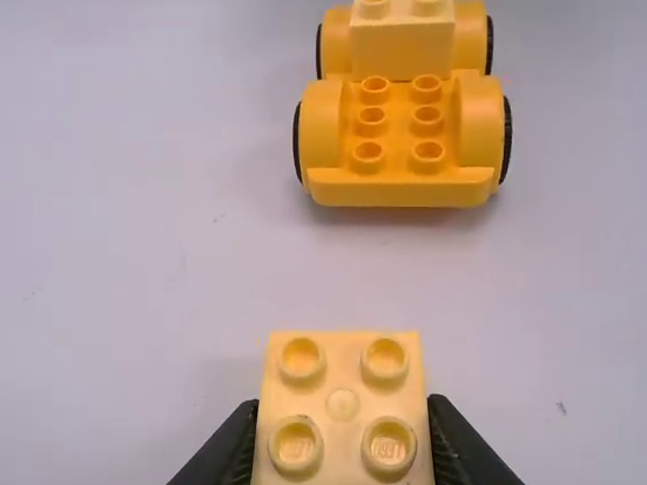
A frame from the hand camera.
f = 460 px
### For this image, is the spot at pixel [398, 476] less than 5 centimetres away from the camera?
no

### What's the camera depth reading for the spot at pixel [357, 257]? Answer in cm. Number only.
13.2

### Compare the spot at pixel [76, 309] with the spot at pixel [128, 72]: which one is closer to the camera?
spot at pixel [76, 309]

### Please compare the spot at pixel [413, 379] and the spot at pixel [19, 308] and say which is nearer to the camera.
spot at pixel [413, 379]

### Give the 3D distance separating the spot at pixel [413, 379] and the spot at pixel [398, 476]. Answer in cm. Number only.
1.8

